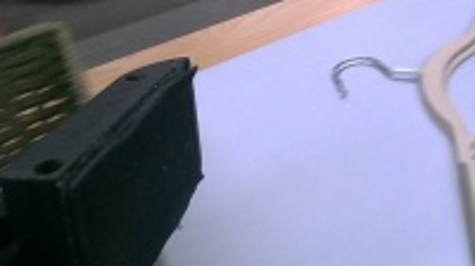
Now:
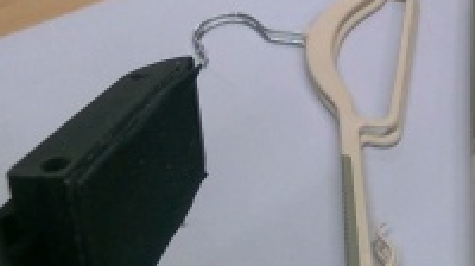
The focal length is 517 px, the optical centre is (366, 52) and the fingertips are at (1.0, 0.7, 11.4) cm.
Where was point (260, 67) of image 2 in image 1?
[386, 98]
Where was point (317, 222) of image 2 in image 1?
[443, 210]
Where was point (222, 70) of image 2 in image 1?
[356, 100]
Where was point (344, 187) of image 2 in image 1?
[462, 186]
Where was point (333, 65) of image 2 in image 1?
[444, 96]
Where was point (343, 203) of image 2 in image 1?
[463, 197]
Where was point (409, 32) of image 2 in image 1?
out of view
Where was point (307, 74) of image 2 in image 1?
[424, 103]
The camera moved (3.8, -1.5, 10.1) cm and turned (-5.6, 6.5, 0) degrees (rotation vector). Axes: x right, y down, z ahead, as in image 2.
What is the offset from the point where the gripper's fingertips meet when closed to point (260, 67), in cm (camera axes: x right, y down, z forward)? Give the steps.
Match in image 1: (386, 98)
Lens distortion: small
Corrected for the turn = (386, 98) rotated by (5.6, -6.5, 0) degrees = (327, 47)
Disparity in x = 327 − 260 = 67 px
Pixels from centre = 327 − 366 = -39 px
Depth = (focal length × move right − pixels from centre × move ahead) ÷ disparity = (517 × 3.8 − (-39) × 10.1) ÷ 67 = (1964.6 − (-393.9)) ÷ 67 = 2358.5 ÷ 67 = 35.2 cm
Right of the camera = (x − centre x) × depth ÷ focal length = (260 − 366) × 35.2 ÷ 517 = -7.2 cm
Down from the camera = (y − centre y) × depth ÷ focal length = (67 − 52) × 35.2 ÷ 517 = 1.0 cm
Offset = (right, down, depth) − fingertips = (-7.2, 1.0, 35.2) − (1.0, 0.7, 11.4) = (-8.2, 0.3, 23.8) cm
Between the fingers? no
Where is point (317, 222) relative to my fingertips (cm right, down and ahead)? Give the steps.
Match in image 1: (443, 210)
Lens distortion: small
Corrected for the turn = (443, 210) rotated by (5.6, -6.5, 0) degrees = (383, 155)
Disparity in y = 155 − 222 = -67 px
Pixels from centre = 155 − 52 = 103 px
Depth = (focal length × move down − pixels from centre × move ahead) ÷ disparity = (517 × (-1.5) − 103 × 10.1) ÷ (-67) = (-775.5 − 1040.3) ÷ (-67) = -1815.8 ÷ (-67) = 27.1 cm
Right of the camera = (x − centre x) × depth ÷ focal length = (317 − 366) × 27.1 ÷ 517 = -2.6 cm
Down from the camera = (y − centre y) × depth ÷ focal length = (222 − 52) × 27.1 ÷ 517 = 8.9 cm
Offset = (right, down, depth) − fingertips = (-2.6, 8.9, 27.1) − (1.0, 0.7, 11.4) = (-3.6, 8.2, 15.7) cm
Between the fingers? no
